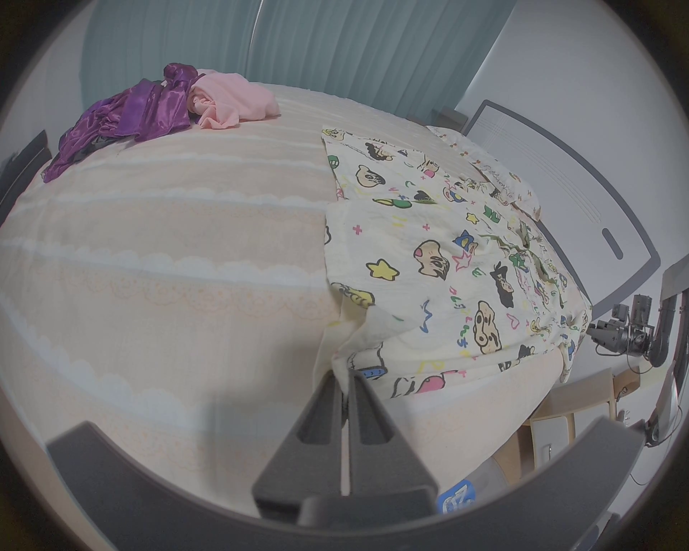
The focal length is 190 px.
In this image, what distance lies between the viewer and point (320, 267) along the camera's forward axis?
0.12m

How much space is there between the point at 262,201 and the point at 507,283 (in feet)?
0.93

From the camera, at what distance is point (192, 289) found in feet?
0.28

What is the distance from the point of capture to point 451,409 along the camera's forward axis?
90mm

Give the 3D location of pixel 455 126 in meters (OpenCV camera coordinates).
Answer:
(0.878, -1.158, 1.060)

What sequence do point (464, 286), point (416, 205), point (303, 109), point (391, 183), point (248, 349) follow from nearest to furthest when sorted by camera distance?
point (248, 349)
point (464, 286)
point (416, 205)
point (391, 183)
point (303, 109)

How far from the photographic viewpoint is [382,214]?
149 mm

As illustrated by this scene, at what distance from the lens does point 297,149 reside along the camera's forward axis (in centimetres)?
22.0

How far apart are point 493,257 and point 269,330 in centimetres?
26.1

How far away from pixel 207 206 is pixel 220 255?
0.06m

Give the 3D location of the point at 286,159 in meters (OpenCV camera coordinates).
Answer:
(-0.068, -0.139, 0.196)

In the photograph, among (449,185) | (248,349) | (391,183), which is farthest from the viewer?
(449,185)

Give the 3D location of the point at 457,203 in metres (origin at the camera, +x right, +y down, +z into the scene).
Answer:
(0.191, -0.122, 0.270)

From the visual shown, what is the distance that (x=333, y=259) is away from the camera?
12.1 centimetres

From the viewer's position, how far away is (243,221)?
0.411ft

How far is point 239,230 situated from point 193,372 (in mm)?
94

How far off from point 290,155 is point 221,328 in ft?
0.71

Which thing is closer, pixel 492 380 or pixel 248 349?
pixel 248 349

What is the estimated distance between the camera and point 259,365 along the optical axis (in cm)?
7.9

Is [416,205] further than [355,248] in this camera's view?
Yes

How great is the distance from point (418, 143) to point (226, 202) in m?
0.65

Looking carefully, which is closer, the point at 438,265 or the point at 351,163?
the point at 438,265

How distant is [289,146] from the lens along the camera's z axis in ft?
0.72
